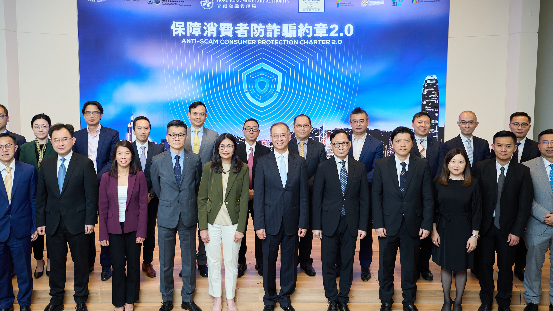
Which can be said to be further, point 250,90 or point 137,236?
point 250,90

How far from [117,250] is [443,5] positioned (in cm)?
578

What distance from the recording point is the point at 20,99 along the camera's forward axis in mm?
5635

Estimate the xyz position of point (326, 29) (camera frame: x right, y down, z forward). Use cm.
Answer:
(82, -206, 627)

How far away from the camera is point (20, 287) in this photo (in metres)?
3.48

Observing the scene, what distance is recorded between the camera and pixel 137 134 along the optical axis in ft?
12.6

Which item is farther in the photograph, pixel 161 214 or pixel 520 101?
pixel 520 101

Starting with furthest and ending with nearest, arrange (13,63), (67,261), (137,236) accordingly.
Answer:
(13,63)
(67,261)
(137,236)

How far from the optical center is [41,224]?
3356 mm

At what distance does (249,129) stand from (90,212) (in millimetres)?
1676

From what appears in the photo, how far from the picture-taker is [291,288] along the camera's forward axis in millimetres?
3637

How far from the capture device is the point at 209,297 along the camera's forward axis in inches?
152

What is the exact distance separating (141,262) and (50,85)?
3.30 m

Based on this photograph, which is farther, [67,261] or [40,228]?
[67,261]

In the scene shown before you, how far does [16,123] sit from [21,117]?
0.62 feet

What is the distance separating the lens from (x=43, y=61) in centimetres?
568

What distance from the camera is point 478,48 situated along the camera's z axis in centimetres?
599

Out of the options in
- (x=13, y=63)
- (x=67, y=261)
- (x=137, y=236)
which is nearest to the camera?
(x=137, y=236)

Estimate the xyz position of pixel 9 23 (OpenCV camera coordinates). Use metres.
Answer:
(-3.85, -1.90, 5.37)

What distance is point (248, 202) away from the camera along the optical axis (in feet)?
11.6

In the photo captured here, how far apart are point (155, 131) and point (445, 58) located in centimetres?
479

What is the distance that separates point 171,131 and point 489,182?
288cm

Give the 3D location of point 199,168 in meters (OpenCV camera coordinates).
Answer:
(-0.73, 0.12, 3.64)
